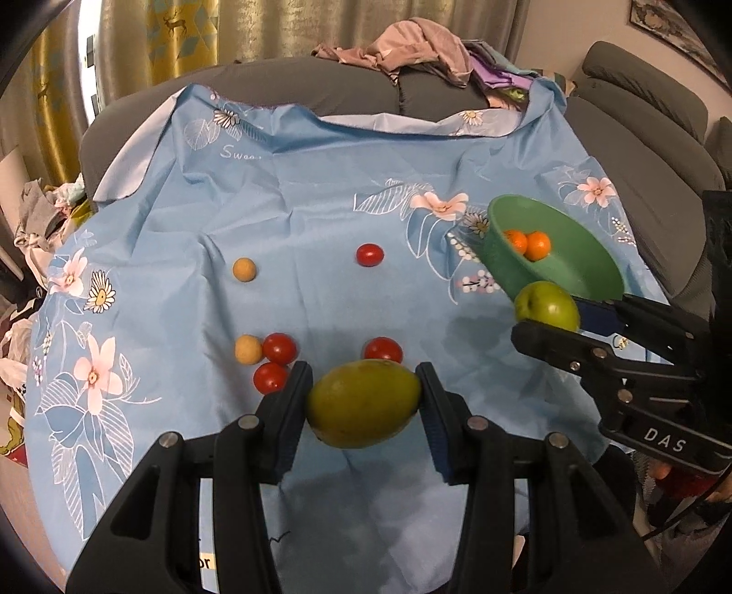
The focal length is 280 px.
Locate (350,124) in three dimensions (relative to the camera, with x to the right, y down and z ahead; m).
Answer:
(-0.035, -0.366, 0.508)

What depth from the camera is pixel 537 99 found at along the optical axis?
50.3cm

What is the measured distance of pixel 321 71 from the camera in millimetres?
458

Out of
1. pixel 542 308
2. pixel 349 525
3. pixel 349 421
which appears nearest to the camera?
pixel 349 421

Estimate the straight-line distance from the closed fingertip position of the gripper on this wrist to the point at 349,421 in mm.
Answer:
42

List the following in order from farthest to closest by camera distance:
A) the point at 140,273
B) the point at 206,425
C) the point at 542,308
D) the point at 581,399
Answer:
the point at 140,273 → the point at 581,399 → the point at 206,425 → the point at 542,308

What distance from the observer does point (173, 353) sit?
21.4 centimetres

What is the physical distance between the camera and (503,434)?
0.068 meters

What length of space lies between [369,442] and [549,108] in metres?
0.905

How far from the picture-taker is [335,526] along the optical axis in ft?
0.449

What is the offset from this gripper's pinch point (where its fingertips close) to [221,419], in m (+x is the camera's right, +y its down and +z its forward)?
(-0.103, 0.051, 0.035)

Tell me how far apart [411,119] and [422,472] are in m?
0.644

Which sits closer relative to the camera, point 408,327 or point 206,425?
point 206,425

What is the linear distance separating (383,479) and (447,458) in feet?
0.387

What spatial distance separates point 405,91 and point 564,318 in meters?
0.659

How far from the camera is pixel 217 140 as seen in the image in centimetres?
42.6

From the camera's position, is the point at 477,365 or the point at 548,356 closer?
the point at 548,356

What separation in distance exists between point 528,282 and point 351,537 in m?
0.255

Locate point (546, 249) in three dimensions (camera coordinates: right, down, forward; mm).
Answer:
(248, -68, 327)

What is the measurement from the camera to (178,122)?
0.360m

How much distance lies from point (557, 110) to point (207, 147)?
3.007 feet

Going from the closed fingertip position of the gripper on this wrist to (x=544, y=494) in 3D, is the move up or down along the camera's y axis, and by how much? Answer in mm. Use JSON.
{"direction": "down", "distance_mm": 16}

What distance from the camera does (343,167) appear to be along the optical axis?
0.456 m

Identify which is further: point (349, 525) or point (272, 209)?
point (272, 209)

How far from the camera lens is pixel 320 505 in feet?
0.466

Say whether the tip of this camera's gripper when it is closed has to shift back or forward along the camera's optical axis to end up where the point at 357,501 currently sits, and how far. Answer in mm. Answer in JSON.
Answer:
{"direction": "forward", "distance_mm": 19}

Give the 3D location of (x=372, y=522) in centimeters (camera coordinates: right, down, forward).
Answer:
(0.4, 15.0, 14.3)
